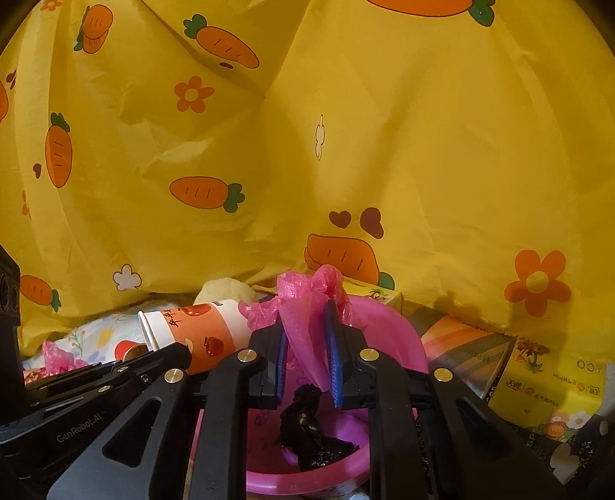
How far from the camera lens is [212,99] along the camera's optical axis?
0.401 m

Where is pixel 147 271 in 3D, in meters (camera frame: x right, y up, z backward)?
(-0.336, -0.044, -0.427)

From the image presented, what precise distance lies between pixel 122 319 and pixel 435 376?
0.582 m

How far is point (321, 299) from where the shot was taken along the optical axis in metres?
0.117

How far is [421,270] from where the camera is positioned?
0.310 m

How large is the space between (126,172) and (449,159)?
1.936ft

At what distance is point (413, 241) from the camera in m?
0.305

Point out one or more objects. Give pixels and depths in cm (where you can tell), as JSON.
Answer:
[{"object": "crumpled pink plastic bag", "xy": [305, 308], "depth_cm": 10.9}, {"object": "black crumpled bag", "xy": [312, 430]}]

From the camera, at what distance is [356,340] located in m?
0.089

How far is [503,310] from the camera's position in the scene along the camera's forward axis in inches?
8.18

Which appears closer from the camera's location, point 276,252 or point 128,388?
point 128,388

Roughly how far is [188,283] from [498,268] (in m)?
0.560

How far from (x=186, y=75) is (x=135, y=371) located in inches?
19.81

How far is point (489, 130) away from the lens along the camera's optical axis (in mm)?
159

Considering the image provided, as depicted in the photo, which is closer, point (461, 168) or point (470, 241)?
point (461, 168)

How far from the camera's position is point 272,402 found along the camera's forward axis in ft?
0.206

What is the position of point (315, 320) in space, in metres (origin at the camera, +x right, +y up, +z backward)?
(0.004, -0.032, -0.107)

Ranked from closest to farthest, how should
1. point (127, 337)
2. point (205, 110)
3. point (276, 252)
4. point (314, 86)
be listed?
point (314, 86) < point (127, 337) < point (205, 110) < point (276, 252)
